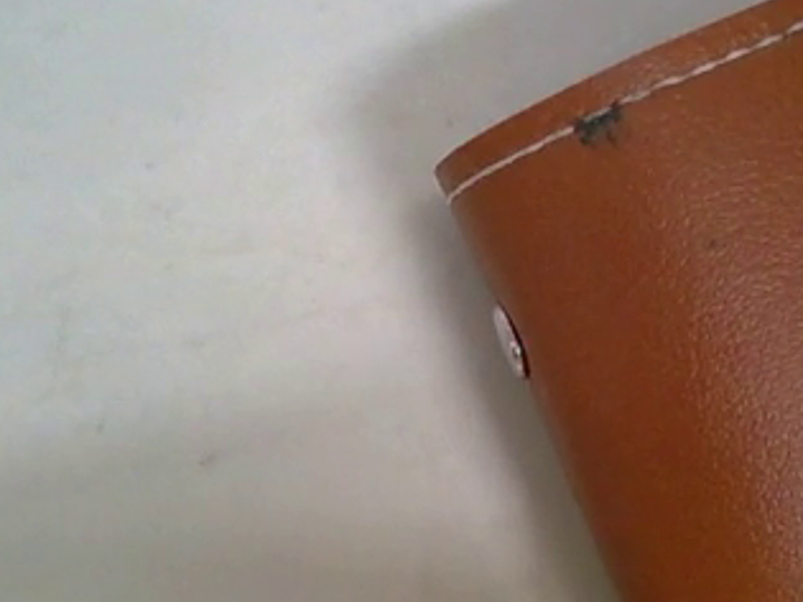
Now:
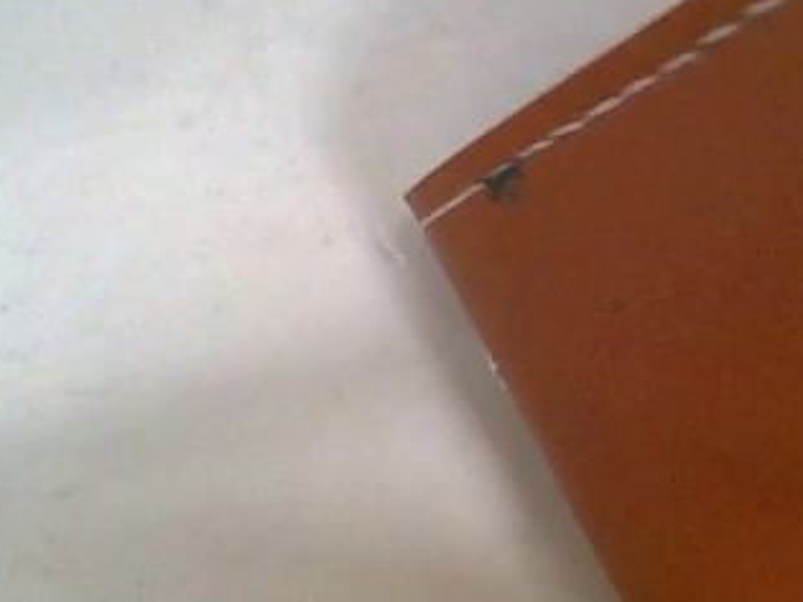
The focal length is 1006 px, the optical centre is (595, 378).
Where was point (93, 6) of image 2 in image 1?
out of view
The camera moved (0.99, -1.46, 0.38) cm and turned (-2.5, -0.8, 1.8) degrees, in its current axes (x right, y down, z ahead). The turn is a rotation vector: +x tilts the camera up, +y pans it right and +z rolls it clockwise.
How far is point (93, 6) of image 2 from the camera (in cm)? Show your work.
In image 1: out of view, so can't triangulate
Depth by eye ≈ 8.0 cm
